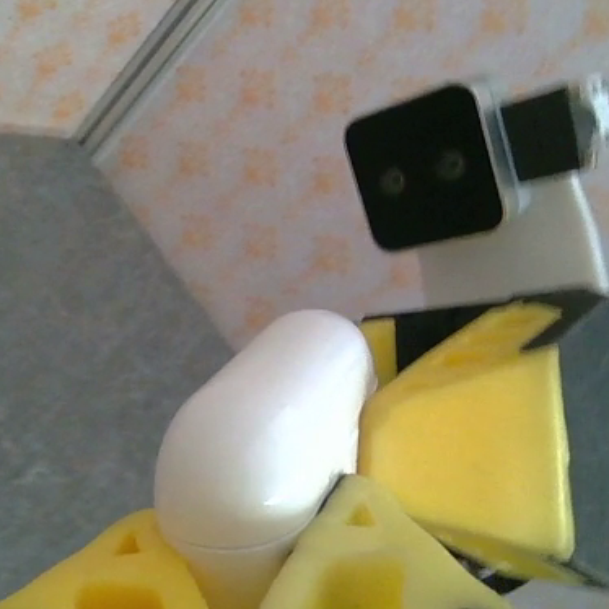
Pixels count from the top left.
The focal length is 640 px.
How wide is the white case, for grasping purposes, in metres? Answer in a sentence.
A grasp on the white case requires a jaw opening of about 0.022 m.

